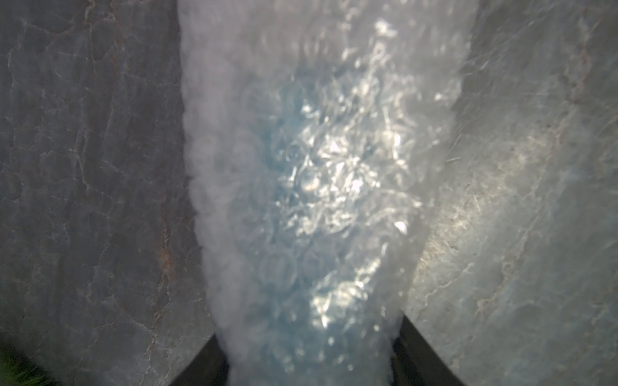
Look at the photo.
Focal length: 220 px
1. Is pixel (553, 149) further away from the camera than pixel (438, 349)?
no
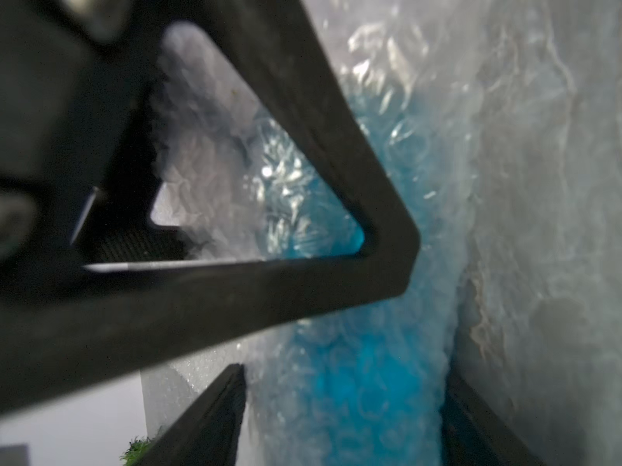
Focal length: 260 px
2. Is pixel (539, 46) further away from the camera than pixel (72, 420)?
no
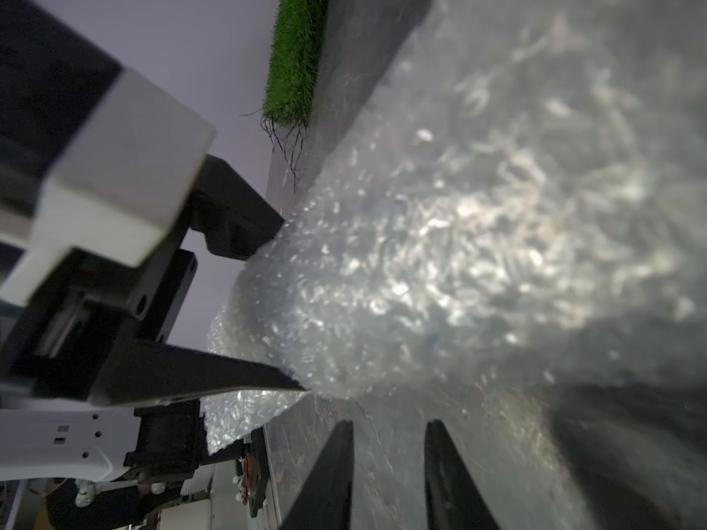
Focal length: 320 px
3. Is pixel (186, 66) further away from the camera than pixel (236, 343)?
yes
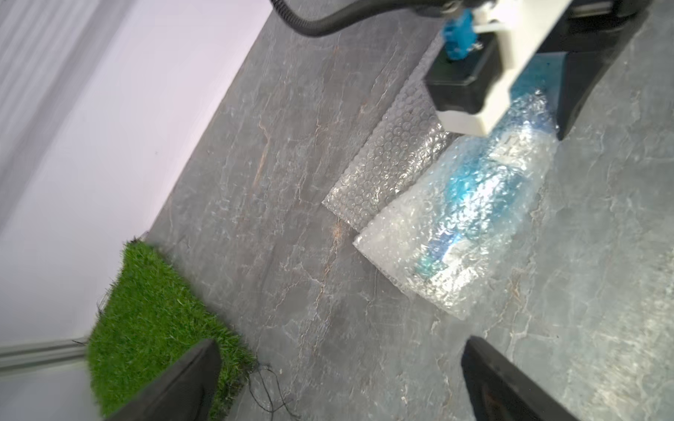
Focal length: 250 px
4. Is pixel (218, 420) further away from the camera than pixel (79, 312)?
no
